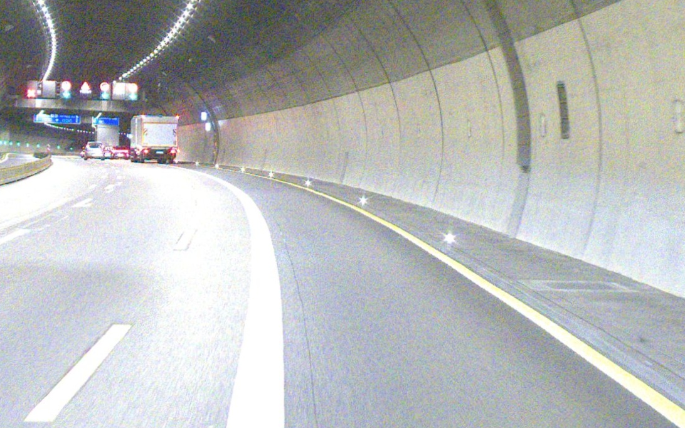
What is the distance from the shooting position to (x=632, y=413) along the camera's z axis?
38.7 ft

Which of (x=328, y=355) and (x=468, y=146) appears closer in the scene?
(x=328, y=355)

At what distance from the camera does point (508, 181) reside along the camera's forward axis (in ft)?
123

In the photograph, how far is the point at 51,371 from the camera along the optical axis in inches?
540

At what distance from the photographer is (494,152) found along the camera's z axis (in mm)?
40192

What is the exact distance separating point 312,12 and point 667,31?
48.5 metres

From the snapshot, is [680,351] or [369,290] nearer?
[680,351]

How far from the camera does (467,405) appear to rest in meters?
12.2

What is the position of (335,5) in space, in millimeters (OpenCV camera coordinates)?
(-181, -5992, 62095)

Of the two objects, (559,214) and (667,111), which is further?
(559,214)

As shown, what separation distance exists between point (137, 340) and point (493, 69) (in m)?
23.6

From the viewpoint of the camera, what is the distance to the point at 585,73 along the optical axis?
28.6m

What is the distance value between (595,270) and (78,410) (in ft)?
40.0

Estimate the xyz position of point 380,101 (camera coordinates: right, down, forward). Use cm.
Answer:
(118, -347, 6678)

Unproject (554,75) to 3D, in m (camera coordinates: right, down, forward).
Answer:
(3.11, -2.02, 31.53)

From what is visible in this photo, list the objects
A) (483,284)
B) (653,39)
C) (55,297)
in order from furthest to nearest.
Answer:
(653,39), (483,284), (55,297)

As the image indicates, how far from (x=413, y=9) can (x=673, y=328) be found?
101 ft

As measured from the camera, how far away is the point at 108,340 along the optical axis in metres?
16.0

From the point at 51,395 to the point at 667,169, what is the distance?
39.0ft

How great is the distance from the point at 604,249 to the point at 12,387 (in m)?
14.3

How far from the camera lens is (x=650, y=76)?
23.8m

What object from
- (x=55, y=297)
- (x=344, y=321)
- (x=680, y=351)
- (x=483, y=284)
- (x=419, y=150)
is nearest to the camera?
(x=680, y=351)

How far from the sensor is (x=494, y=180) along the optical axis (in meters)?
39.6
